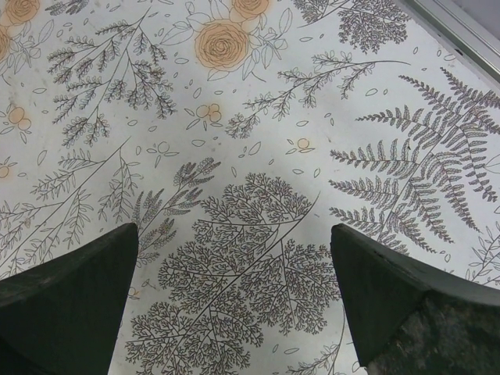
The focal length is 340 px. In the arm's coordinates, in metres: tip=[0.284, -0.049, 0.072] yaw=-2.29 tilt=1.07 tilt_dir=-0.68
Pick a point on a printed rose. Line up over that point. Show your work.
Printed rose: at (221, 41)
Going straight down, the gripper lands at: (242, 238)
Gap right in the image ≈ -0.015 m
Gap up in the image ≈ 0.140 m
Image right, in the arm's axes = (cos(yaw), sin(yaw)) = (cos(-2.29), sin(-2.29)) = (-0.659, -0.752)
Image up, in the arm's axes = (-sin(yaw), cos(yaw)) = (0.752, -0.659)
Move = gap right × image right + gap up × image up = -0.015 × (-0.659, -0.752) + 0.140 × (0.752, -0.659) = (0.115, -0.081) m
Goal = tip + move = (0.284, -0.049) + (0.115, -0.081) = (0.399, -0.130) m
Length of the move = √(0.115² + (-0.081)²) = 0.141 m
Lined up to begin with (within 0.02 m)? 0.141 ≥ 0.02, so no
